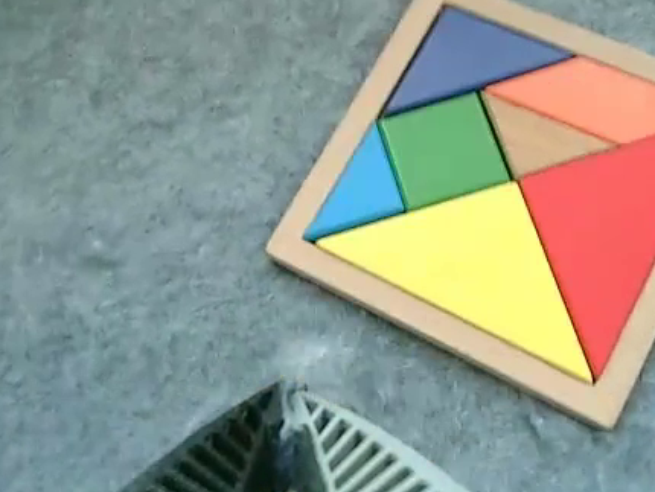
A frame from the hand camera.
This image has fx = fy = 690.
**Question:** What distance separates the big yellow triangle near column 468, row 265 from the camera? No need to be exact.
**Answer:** 22 centimetres, roughly.

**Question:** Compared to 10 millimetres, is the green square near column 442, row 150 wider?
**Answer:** yes

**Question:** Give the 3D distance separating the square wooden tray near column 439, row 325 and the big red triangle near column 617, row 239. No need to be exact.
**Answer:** Estimated: 6 centimetres.

